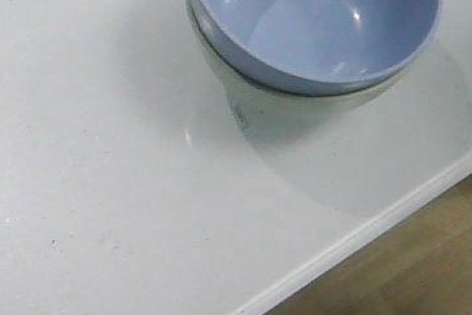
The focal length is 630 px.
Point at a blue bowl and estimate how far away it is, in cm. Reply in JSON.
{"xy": [307, 21], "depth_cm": 37.4}
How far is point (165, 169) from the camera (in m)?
0.36
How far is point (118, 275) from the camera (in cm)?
33.7
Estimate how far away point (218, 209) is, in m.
0.35
